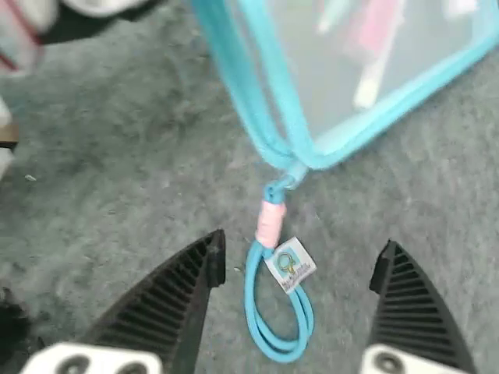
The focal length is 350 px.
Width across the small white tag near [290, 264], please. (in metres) It's about 0.029 m across.
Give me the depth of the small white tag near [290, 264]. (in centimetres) Close to 24.3 cm.
